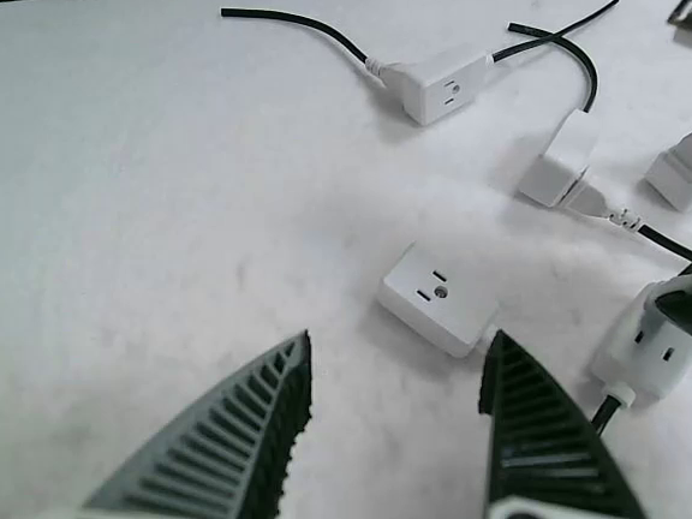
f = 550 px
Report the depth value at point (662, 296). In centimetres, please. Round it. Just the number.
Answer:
20
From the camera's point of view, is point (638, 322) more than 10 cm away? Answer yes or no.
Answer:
Yes
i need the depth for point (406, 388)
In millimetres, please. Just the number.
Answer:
216
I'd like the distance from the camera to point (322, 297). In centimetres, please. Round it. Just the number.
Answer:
24
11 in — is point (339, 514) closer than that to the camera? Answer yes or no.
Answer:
Yes
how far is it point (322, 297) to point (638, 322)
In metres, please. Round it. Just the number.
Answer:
0.12
